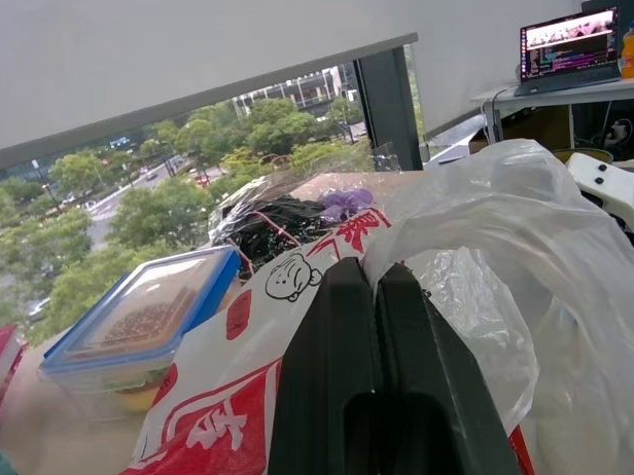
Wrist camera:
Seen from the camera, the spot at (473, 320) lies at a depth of 106 millimetres.
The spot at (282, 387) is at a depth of 65 millimetres.
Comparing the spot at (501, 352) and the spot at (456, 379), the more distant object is the spot at (501, 352).
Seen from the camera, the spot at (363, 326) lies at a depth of 70 millimetres.
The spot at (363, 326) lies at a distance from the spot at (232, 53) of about 810 millimetres.
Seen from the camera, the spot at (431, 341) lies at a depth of 68 millimetres.
